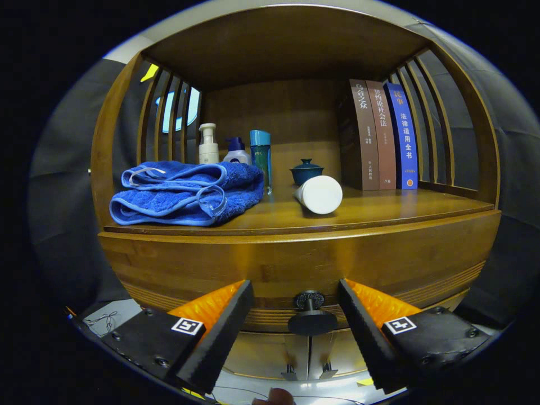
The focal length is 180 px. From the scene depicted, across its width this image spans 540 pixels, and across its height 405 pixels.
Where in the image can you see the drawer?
(297, 264)

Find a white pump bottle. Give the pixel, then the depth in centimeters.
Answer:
(208, 144), 36.0 centimeters

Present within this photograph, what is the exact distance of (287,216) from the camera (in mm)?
176

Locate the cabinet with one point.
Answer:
(292,45)

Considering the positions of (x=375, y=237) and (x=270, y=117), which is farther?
(x=270, y=117)

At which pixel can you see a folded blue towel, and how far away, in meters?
[188,191], 0.173 meters

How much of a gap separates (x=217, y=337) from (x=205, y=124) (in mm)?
409

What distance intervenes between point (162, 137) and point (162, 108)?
7.5 centimetres

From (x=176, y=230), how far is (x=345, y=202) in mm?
194

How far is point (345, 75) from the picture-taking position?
0.368 meters

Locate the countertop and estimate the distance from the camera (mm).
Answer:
(382, 211), 159 mm

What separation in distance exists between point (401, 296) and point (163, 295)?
0.842 ft

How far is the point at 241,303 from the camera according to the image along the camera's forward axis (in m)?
0.107

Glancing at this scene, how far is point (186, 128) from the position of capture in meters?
0.392

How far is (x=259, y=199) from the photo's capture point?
0.273m

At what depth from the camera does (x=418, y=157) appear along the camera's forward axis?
10.63 inches

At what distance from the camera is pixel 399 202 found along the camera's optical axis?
0.612 feet

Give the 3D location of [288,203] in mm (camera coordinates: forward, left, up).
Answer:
(236, -23, -2)

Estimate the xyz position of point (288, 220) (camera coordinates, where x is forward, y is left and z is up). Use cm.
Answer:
(16.4, -1.7, -1.8)

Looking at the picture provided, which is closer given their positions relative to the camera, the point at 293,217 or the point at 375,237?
the point at 375,237

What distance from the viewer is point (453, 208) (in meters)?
0.125

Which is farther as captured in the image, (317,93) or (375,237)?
(317,93)

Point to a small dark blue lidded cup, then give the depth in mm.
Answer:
[306, 170], 356 mm
